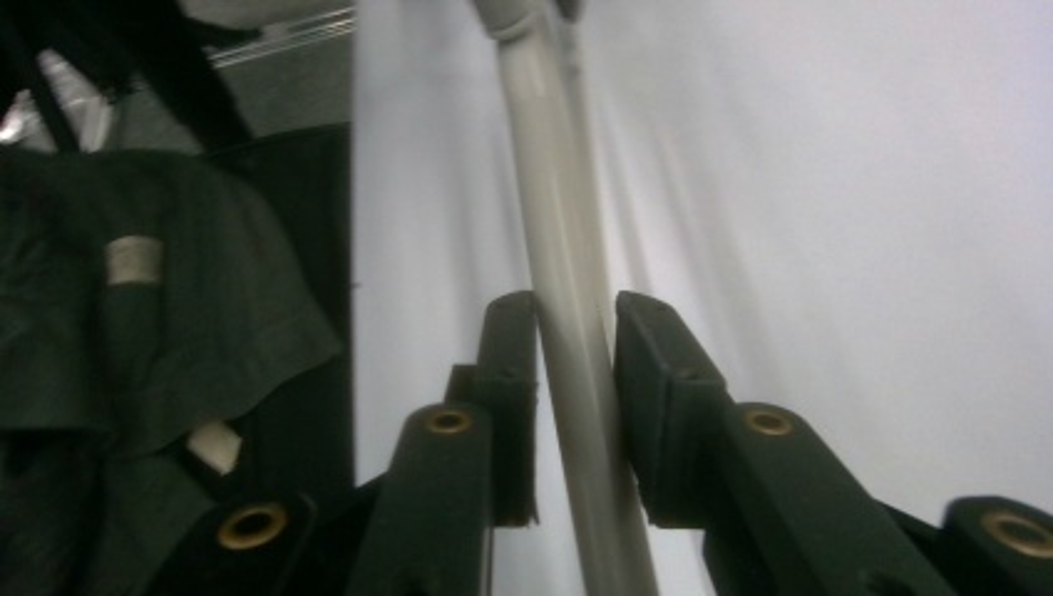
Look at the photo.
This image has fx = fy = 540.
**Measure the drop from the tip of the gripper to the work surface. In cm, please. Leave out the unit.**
11.2

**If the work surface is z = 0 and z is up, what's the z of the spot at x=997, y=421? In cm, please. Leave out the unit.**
0.0

